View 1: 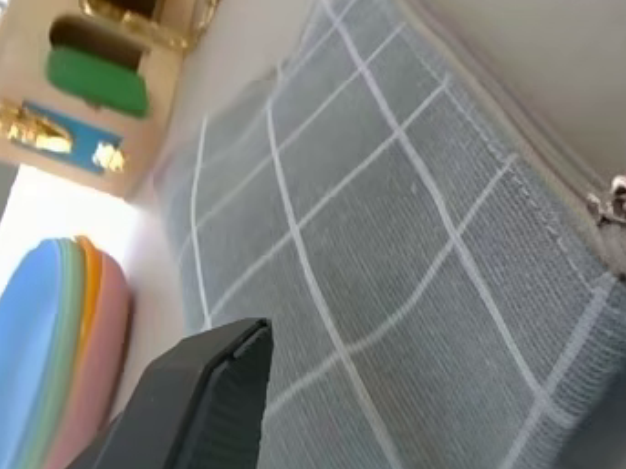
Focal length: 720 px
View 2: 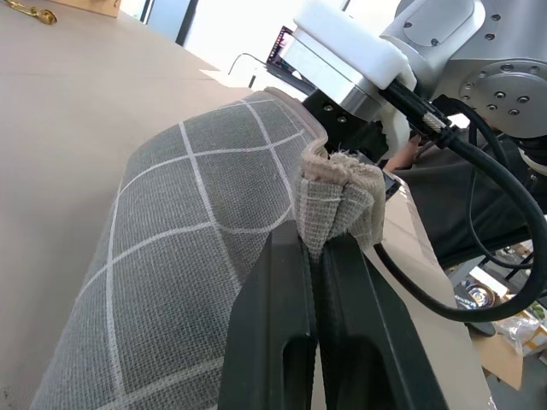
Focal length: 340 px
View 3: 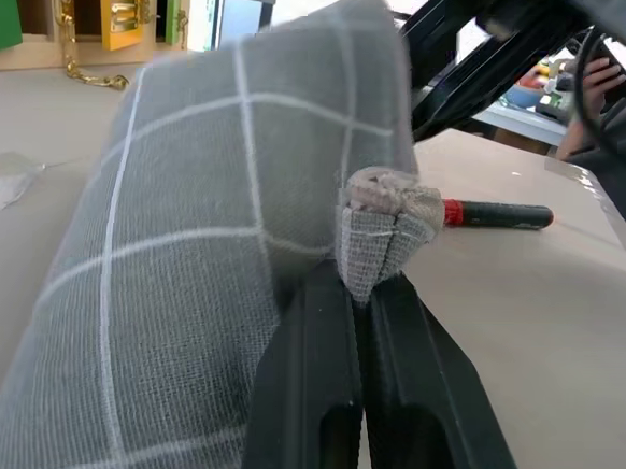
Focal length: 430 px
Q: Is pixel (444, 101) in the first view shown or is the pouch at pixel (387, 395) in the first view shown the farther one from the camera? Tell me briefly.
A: Pixel (444, 101) in the first view shown is the more distant one.
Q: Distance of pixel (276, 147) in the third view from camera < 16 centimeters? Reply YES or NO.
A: YES
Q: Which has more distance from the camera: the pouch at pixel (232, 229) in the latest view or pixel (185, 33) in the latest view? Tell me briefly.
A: Pixel (185, 33) in the latest view is more distant.
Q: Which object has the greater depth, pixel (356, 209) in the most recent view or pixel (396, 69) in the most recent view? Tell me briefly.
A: My answer is pixel (396, 69) in the most recent view.
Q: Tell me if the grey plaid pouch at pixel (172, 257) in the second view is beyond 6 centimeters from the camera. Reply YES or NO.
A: YES
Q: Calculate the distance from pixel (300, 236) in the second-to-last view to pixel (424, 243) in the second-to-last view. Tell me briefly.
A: It's about 37.1 centimeters.
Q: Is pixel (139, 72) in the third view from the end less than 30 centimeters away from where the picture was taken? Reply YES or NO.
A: NO
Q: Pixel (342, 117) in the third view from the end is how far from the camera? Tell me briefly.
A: It's about 20.2 centimeters away.
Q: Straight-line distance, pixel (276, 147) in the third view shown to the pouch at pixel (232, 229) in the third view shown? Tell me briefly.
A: Somewhere around 3.0 centimeters.
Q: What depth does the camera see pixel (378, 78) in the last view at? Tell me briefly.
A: That's 12.7 centimeters.
